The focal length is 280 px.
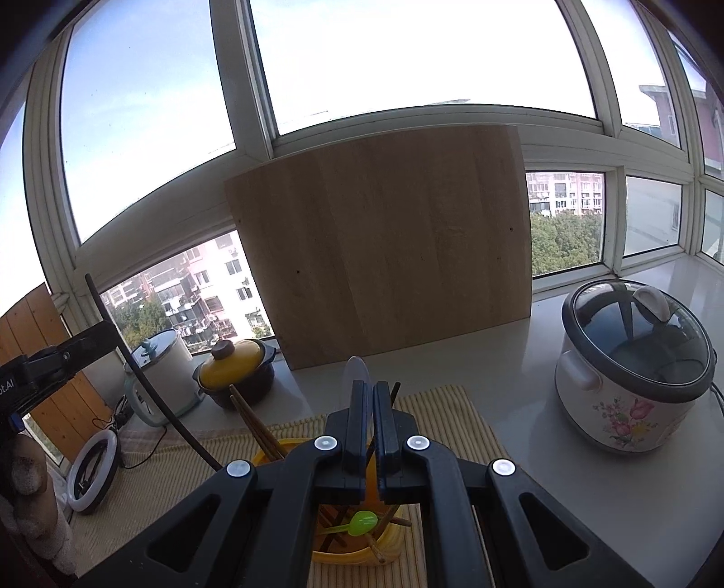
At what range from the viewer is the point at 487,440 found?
0.335 m

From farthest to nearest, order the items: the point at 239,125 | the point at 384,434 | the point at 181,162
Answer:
the point at 181,162, the point at 239,125, the point at 384,434

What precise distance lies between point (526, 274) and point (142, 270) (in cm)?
90.3

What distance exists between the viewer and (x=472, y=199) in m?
0.444

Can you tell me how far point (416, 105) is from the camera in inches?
17.64

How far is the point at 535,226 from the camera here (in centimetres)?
58.4

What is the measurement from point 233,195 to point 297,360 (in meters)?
0.356

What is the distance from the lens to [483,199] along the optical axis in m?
0.444

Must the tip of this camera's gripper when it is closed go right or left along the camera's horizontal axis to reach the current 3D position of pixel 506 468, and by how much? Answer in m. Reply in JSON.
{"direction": "right", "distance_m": 0.039}

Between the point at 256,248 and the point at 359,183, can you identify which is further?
the point at 256,248

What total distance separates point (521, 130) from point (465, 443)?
0.578 metres

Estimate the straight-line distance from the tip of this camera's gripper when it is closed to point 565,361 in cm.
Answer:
28.6

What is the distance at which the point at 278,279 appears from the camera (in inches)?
19.57

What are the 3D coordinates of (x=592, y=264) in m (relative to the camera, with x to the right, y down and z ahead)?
(0.692, -0.151, 0.627)

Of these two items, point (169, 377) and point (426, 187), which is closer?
point (426, 187)

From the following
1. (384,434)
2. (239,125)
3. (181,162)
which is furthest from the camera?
(181,162)

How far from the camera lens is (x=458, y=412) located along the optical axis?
0.392 metres

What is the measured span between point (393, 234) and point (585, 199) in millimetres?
595

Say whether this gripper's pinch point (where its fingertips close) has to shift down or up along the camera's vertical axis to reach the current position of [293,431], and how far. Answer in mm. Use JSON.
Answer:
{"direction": "down", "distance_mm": 158}

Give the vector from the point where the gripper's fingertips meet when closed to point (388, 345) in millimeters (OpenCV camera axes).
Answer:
(48, 27, 439)

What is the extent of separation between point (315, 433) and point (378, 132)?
51.8 centimetres

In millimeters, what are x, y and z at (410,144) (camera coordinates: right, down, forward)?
(78, -287, 402)

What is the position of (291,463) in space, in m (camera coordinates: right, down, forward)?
(-0.020, 0.041, 0.067)

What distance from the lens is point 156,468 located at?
1.211ft

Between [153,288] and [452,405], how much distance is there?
2.491 ft

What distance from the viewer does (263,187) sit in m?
0.423

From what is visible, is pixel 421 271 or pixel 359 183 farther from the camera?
pixel 421 271
